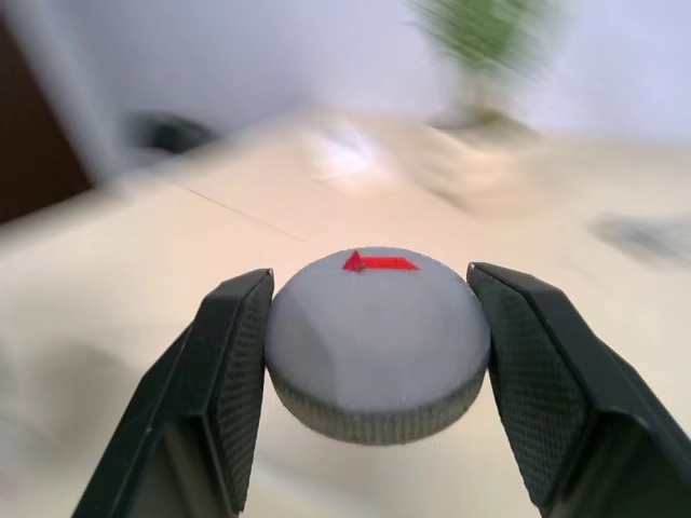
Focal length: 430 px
**What's the distance from my viewpoint to pixel (512, 427)?**
Roughly 77 millimeters.

**distance camera the lid at (376, 340)
If it isn't there, say 'not visible'.**
The camera is 80 millimeters from the lid at (376, 340).

**What depth would a depth sensor at the camera report for pixel (541, 294)?**
Roughly 74 millimeters.

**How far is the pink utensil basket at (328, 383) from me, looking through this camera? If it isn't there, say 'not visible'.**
not visible

